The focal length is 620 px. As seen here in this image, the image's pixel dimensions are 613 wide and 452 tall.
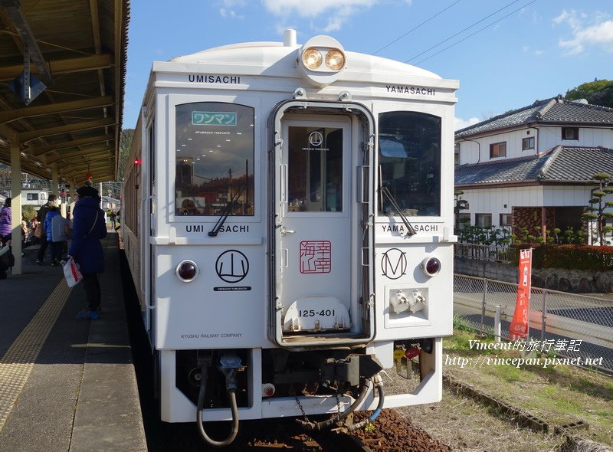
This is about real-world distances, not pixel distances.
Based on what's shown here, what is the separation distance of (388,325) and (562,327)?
191 inches

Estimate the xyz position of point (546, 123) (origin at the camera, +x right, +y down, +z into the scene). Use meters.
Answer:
(9.97, -4.25, 25.64)

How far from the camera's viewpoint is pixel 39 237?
722 inches

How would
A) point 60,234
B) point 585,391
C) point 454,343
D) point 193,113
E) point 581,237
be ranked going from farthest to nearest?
point 581,237, point 60,234, point 454,343, point 585,391, point 193,113

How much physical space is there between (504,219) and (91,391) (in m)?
22.2

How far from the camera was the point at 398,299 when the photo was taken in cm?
492

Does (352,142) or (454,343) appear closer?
(352,142)

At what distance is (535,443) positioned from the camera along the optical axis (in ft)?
17.2

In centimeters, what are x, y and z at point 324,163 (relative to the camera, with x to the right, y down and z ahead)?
(14, -49, 486)

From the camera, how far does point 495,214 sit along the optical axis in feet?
82.3

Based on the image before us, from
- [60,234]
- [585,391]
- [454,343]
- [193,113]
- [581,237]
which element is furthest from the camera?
[581,237]

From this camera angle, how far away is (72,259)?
6.87m

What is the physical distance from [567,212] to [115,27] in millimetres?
21003

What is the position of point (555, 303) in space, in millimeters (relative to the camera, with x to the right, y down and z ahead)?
(3611, 1130, 8969)

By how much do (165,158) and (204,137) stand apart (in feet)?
1.09

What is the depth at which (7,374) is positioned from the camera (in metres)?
5.23

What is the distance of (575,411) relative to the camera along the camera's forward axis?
243 inches

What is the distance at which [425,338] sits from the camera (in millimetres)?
5141

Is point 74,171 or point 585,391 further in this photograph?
point 74,171

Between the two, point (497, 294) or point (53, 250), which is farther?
point (53, 250)

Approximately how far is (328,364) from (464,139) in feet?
88.7

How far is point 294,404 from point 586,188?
2103 cm

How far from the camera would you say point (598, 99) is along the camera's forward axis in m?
43.9
